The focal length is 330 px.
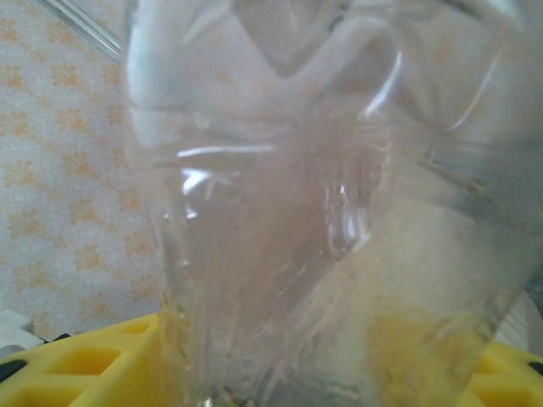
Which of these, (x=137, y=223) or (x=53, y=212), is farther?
(x=137, y=223)

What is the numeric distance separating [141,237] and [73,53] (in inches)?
15.91

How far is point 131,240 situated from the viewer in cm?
68.4

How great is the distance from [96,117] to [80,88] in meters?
0.065

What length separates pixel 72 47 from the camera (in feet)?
2.221

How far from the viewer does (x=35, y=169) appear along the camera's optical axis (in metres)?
0.609

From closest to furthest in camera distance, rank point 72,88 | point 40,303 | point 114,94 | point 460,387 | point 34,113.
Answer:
point 460,387, point 40,303, point 34,113, point 72,88, point 114,94

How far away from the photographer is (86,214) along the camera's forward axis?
2.119 ft

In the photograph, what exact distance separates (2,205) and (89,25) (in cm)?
39.9

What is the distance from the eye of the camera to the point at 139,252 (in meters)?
0.689

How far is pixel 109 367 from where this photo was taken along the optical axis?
0.062m

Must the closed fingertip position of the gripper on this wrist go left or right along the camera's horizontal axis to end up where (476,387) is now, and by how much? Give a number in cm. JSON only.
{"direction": "right", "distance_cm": 3.5}

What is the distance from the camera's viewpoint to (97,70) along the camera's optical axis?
696 millimetres

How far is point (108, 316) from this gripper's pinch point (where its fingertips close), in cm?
66.3

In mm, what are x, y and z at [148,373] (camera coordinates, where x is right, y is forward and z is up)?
(-28, 72, -38)

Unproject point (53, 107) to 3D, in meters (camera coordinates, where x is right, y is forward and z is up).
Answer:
(-0.433, 0.641, 0.183)

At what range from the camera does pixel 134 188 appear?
70.3 centimetres

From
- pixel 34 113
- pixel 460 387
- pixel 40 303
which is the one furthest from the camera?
pixel 34 113

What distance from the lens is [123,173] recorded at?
696mm

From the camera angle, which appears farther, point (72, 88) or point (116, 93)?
point (116, 93)

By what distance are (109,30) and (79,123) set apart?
0.681 feet

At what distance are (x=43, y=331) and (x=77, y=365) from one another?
2.162 ft

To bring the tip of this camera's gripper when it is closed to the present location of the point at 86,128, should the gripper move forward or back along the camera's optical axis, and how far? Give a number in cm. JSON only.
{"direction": "forward", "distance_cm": 57.6}

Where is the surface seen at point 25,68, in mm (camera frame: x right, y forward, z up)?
(-475, 627, 253)

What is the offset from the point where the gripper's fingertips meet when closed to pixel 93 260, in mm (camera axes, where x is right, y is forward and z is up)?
(-353, 547, -82)

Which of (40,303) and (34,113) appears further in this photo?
(34,113)

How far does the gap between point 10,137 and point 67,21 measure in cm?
27.2
